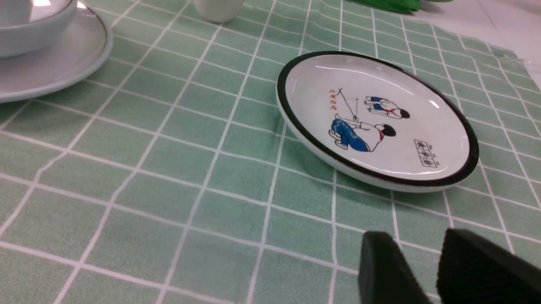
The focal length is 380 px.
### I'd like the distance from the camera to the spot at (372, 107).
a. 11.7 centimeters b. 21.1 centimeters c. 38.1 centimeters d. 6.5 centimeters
c

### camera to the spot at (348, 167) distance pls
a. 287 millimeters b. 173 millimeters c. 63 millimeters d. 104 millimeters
a

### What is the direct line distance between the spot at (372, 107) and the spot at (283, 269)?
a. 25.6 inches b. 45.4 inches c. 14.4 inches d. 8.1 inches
d

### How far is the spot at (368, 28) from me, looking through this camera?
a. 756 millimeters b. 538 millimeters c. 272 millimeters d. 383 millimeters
b

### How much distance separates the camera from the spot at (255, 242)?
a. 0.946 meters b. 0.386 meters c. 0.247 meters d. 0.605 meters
c

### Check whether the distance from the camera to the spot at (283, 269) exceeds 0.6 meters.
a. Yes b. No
b

